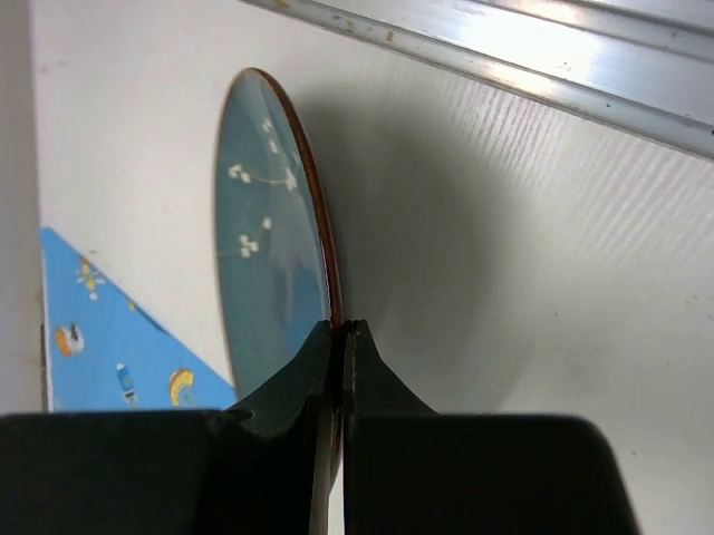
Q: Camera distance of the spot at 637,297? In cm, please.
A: 17.7 centimetres
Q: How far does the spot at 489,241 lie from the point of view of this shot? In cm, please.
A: 20.8 centimetres
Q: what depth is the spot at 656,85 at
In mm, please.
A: 161 millimetres
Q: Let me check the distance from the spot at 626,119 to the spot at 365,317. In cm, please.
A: 16.1 centimetres
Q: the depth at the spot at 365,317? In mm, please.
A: 262 millimetres
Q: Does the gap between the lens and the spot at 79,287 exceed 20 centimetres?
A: yep
